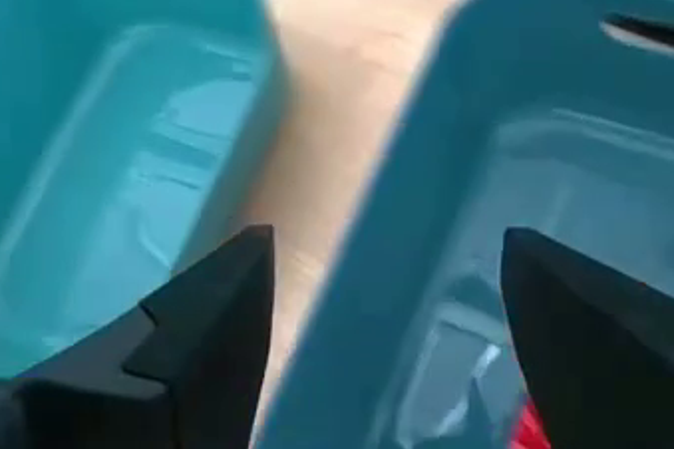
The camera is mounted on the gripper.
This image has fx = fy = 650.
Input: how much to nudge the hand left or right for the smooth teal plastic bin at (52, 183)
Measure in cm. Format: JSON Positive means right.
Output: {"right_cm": -15.6}
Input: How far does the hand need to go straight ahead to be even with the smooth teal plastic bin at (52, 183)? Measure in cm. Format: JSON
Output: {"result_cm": 21.2}
